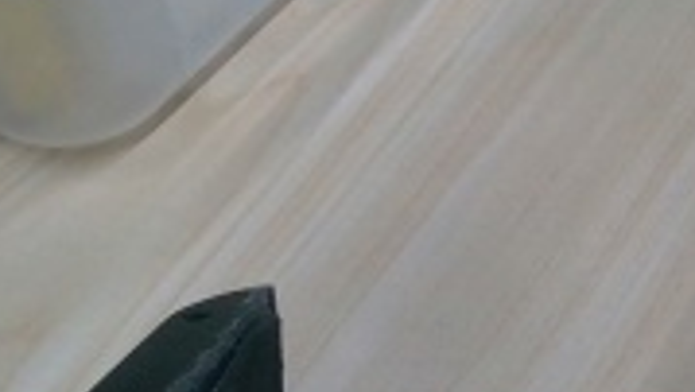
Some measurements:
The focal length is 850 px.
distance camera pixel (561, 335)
6.3in
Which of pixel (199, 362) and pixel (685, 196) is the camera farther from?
pixel (685, 196)
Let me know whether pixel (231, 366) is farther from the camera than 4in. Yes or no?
no
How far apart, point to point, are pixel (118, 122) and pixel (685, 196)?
4.8in
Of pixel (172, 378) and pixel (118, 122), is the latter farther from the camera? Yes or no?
yes
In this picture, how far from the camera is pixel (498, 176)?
7.3in
